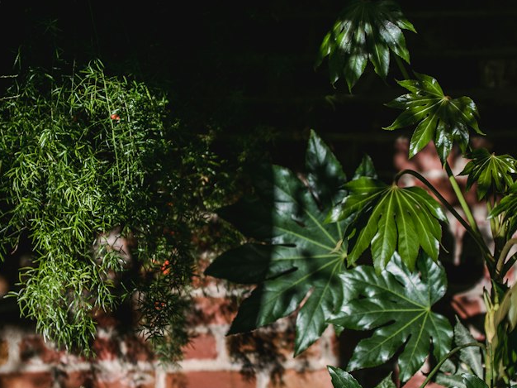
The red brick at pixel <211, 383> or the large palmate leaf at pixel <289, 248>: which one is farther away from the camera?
the red brick
